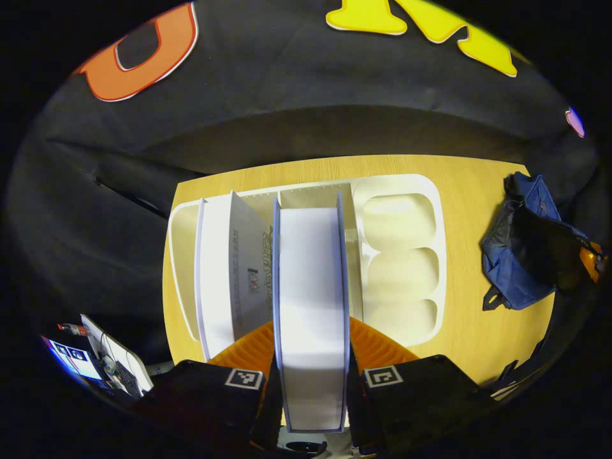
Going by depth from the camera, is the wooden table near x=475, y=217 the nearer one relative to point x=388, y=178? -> No
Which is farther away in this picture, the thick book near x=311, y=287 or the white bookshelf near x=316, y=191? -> The white bookshelf
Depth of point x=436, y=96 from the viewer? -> Approximately 22.0 cm
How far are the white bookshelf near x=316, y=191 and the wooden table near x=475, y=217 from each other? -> Approximately 37.1 cm
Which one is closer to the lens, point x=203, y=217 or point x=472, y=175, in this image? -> Point x=203, y=217
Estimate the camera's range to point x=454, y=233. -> Approximately 33.1 cm
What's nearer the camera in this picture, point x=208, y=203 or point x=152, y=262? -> Point x=208, y=203
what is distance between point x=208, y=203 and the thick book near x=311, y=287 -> Approximately 12.4 cm
